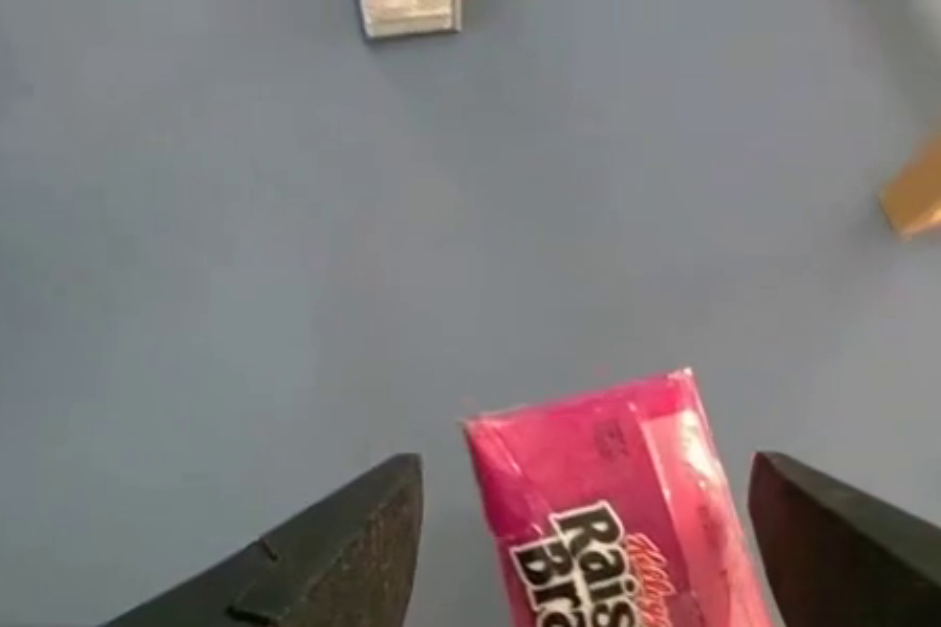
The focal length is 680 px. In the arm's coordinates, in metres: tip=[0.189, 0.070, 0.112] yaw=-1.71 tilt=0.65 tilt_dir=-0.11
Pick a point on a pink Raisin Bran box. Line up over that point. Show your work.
Pink Raisin Bran box: at (638, 554)
Going straight down, the gripper lands at: (594, 492)
Offset right in the image ≈ 0.006 m
Offset up in the image ≈ -0.010 m
Image right, in the arm's axes = (cos(yaw), sin(yaw)) = (cos(-1.71), sin(-1.71)) = (-0.139, -0.990)
Image up, in the arm's axes = (-sin(yaw), cos(yaw)) = (0.990, -0.139)
Move = offset right · image right + offset up · image up = 0.006 · (-0.139, -0.990) + (-0.010) · (0.990, -0.139) = (-0.011, -0.005) m
Target = tip + move = (0.189, 0.070) + (-0.011, -0.005) = (0.178, 0.065) m
Length of the move = √((-0.011)² + (-0.005)²) = 0.012 m
Already lined up (within 0.02 m)? 0.012 < 0.02, so yes
